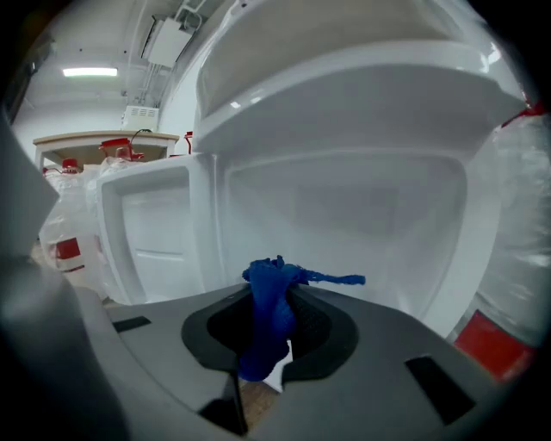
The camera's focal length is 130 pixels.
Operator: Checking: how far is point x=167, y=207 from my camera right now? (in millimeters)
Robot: The camera is separated from point x=167, y=207 by 191 millimeters.
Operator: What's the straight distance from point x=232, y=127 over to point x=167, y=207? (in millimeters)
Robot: From point x=232, y=127 to point x=167, y=207 it is 188 millimeters.
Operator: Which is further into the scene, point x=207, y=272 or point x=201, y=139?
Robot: Between point x=201, y=139 and point x=207, y=272, the one that lies farther from the camera is point x=207, y=272.
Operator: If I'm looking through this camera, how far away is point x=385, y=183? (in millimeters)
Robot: The image puts point x=385, y=183 at a depth of 180 millimeters.
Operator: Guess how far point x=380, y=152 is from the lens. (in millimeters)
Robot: The depth of point x=380, y=152 is 168 millimeters.
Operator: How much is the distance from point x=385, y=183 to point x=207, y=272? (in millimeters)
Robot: distance from point x=385, y=183 to point x=207, y=272 is roughly 334 millimeters
